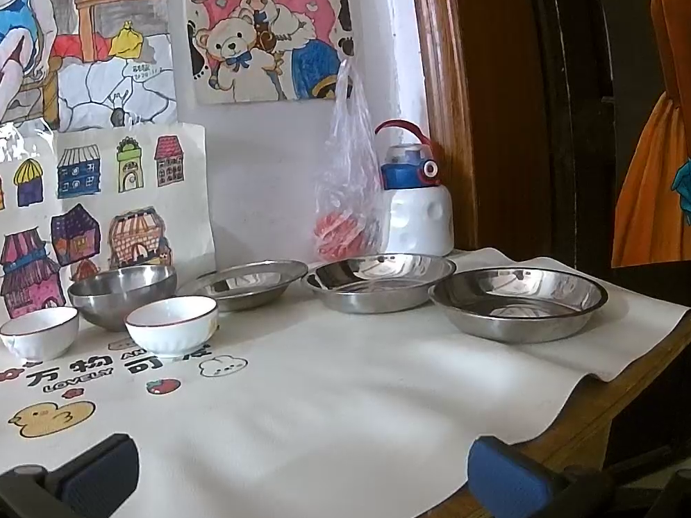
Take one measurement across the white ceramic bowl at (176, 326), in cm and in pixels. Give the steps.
Actual size: about 7.8 cm
Opposite edges: (131, 337), (217, 318)
Size in the image = sqrt((217 - 131)^2 + (337 - 318)^2) = 88 px
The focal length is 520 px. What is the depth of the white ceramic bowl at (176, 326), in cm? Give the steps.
Distance = focal length * actual size / size in the image = 520 * 7.8 / 88 = 46.1 cm
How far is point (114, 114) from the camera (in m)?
0.558
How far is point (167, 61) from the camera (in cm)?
57.4
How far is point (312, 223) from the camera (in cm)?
73.3
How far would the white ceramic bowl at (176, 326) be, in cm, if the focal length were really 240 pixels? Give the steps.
Distance = focal length * actual size / size in the image = 240 * 7.8 / 88 = 21.3 cm
